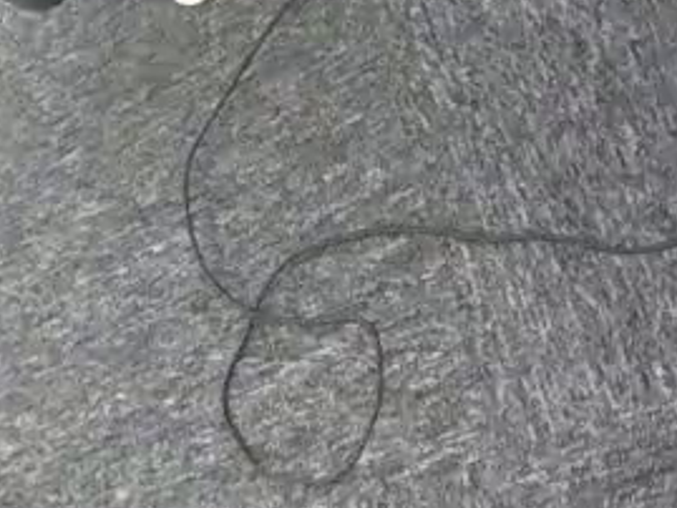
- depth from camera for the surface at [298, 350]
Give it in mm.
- 786 mm.
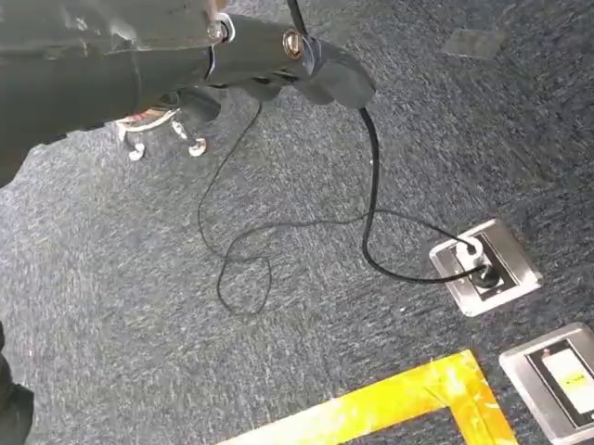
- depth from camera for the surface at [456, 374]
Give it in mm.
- 595 mm.
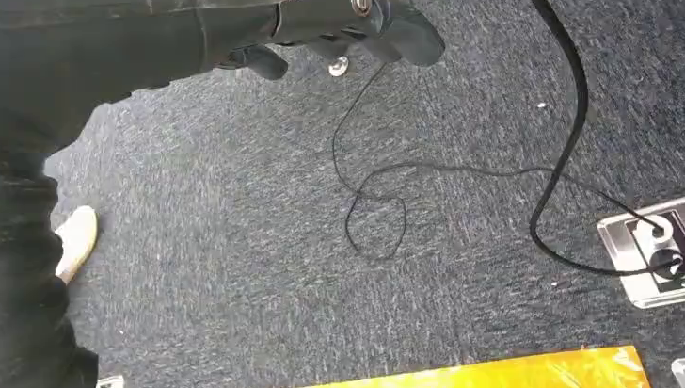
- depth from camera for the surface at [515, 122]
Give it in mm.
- 687 mm.
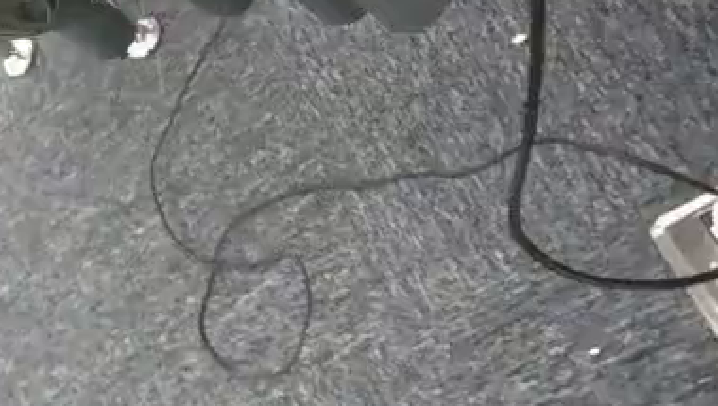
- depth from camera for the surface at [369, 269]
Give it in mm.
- 754 mm.
